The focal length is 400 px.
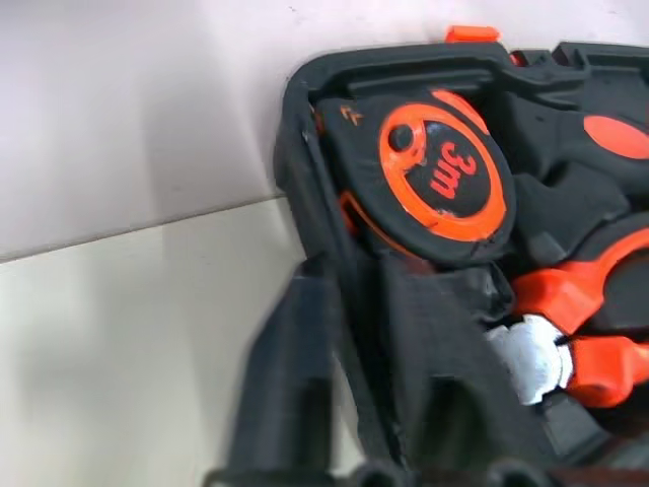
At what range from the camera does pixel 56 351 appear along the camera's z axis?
94 mm

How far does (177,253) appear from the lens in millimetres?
110

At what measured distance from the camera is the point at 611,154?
0.148 meters

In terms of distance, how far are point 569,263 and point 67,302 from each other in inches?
5.68

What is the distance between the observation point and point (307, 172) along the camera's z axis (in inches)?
4.17

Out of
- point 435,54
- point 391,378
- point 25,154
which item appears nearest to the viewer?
point 391,378

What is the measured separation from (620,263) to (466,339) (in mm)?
98

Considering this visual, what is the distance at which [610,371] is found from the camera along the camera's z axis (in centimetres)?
11.4

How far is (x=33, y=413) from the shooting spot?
8.9 centimetres

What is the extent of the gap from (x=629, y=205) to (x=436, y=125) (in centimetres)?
8.3

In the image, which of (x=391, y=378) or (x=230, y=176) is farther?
(x=230, y=176)

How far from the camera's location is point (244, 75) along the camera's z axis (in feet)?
0.443

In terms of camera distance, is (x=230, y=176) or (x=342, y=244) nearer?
(x=342, y=244)

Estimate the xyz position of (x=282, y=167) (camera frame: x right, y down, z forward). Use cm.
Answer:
(-1.2, -2.2, 11.9)

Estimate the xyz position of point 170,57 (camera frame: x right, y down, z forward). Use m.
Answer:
(-0.049, -0.060, 0.130)

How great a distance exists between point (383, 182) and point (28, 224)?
3.63 inches

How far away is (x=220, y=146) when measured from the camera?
0.406 ft

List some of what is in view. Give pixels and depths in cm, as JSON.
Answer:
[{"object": "tape measure", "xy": [431, 171], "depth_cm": 11.3}]
